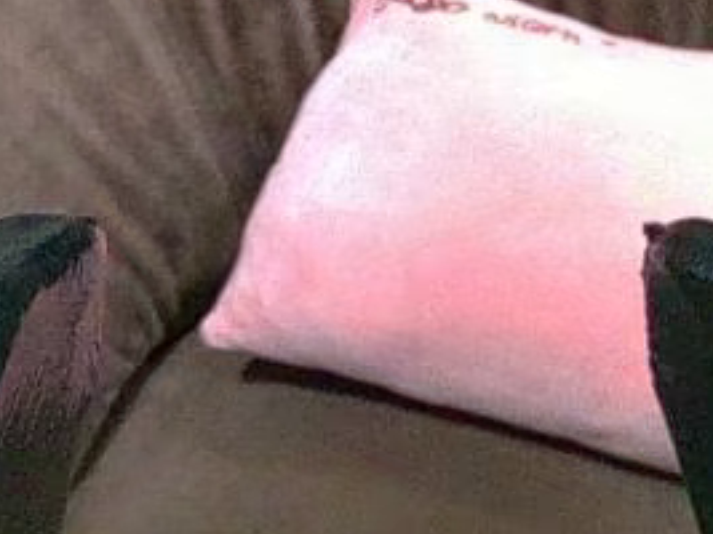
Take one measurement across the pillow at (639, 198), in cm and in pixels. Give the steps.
Physical size: about 21.6 cm
Endpoints: (583, 442), (674, 49)
Apparent size = sqrt((674 - 583)^2 + (442 - 49)^2) = 403 px
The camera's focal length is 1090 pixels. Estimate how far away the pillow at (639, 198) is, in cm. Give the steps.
Depth = focal length * physical size / apparent size = 1090 * 21.6 / 403 = 58.4 cm
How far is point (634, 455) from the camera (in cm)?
52.5
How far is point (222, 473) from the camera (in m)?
0.60
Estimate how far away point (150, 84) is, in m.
0.67
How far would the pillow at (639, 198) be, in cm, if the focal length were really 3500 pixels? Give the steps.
Depth = focal length * physical size / apparent size = 3500 * 21.6 / 403 = 187.6 cm
